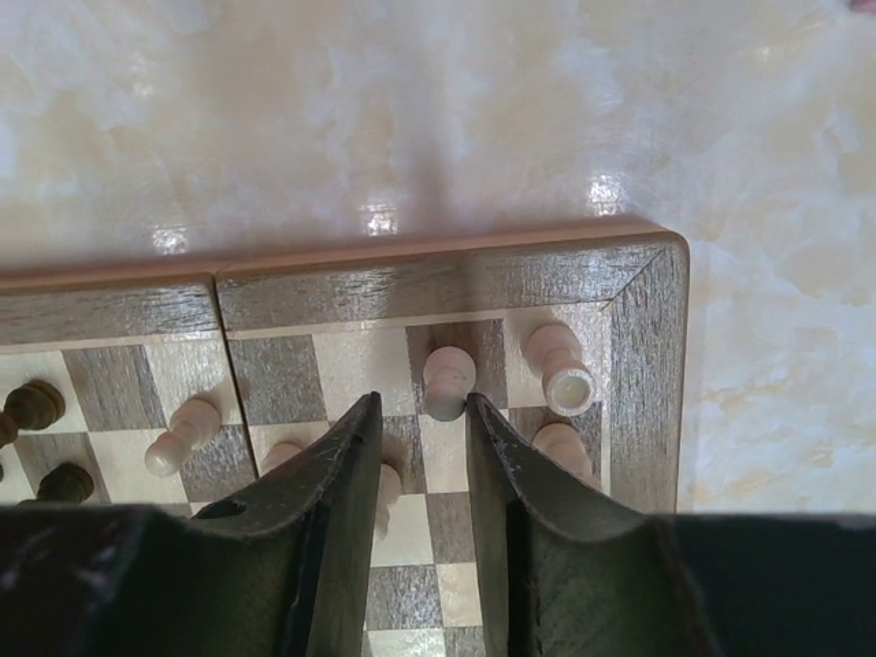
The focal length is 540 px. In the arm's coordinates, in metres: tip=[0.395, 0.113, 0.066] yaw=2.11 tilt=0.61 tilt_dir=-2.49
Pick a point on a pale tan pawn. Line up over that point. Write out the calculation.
Pale tan pawn: pixel (196, 423)
Where the gripper would land: (425, 399)
Gap right in the image ≈ -0.074 m
Gap up in the image ≈ -0.015 m
Image right, in the arm's axes = (cos(yaw), sin(yaw)) = (cos(2.11), sin(2.11)) = (-0.513, 0.858)
Image up, in the arm's axes = (-sin(yaw), cos(yaw)) = (-0.858, -0.513)
Move = gap right × image right + gap up × image up = -0.074 × (-0.513, 0.858) + (-0.015) × (-0.858, -0.513) = (0.051, -0.056) m
Target = tip + move = (0.395, 0.113) + (0.051, -0.056) = (0.446, 0.057) m
Distance to move = √(0.051² + (-0.056)²) = 0.076 m
Lined up to begin with (within 0.02 m)? 0.076 ≥ 0.02, so no
